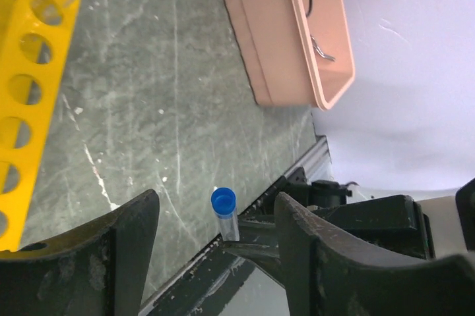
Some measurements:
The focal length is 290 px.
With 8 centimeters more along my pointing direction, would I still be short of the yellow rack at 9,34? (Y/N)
Y
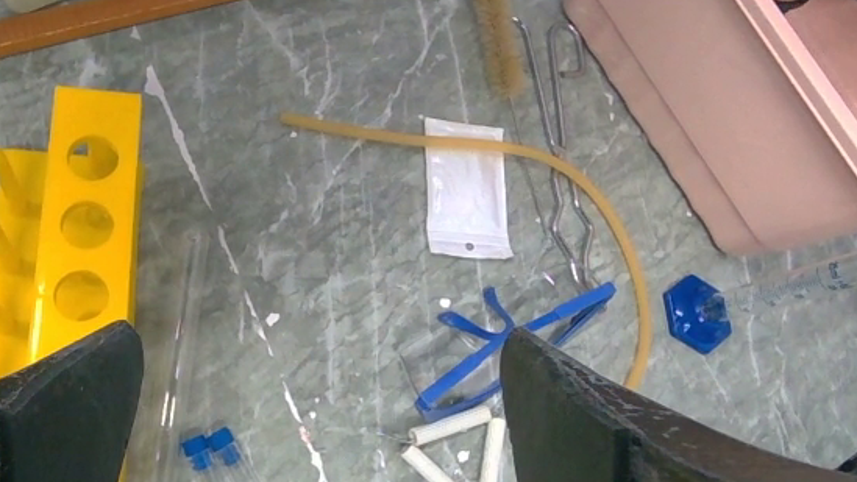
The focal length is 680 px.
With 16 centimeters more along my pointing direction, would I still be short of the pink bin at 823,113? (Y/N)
Y
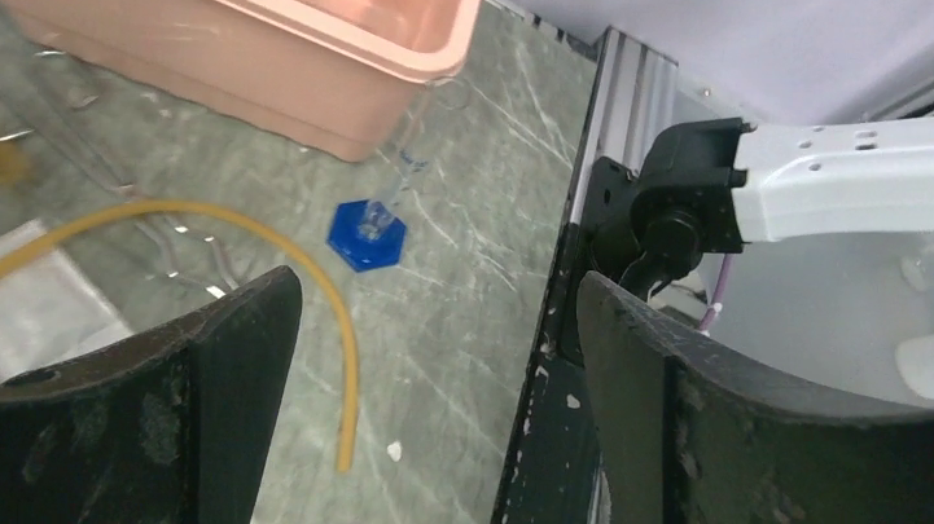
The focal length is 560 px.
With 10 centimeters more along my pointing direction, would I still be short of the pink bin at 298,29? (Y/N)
Y
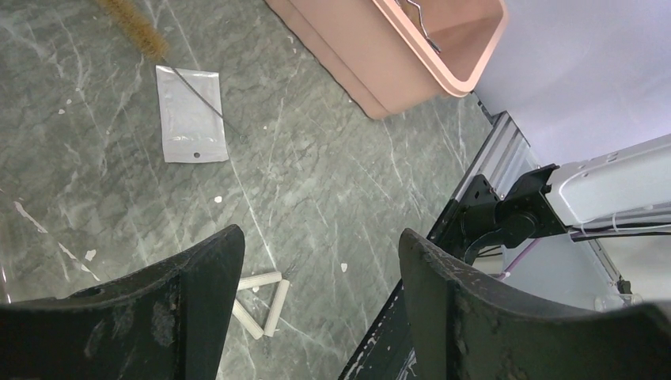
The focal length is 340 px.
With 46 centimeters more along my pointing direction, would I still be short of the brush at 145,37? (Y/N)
N
